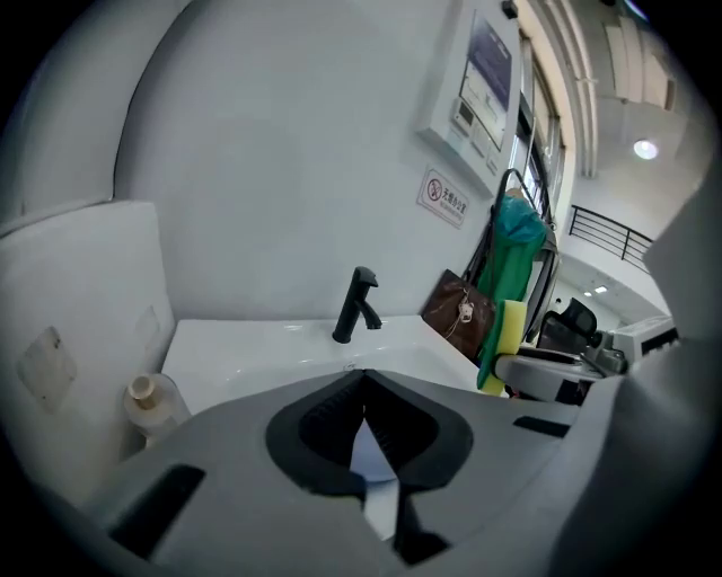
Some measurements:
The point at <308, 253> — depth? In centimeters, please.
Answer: 36.1
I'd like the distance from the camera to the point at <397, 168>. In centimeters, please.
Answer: 36.4
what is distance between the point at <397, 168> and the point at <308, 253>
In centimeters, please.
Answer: 29.9
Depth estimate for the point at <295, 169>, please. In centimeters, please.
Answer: 27.2
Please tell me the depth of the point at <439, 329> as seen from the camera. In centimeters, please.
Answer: 61.3
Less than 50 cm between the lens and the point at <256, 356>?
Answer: yes
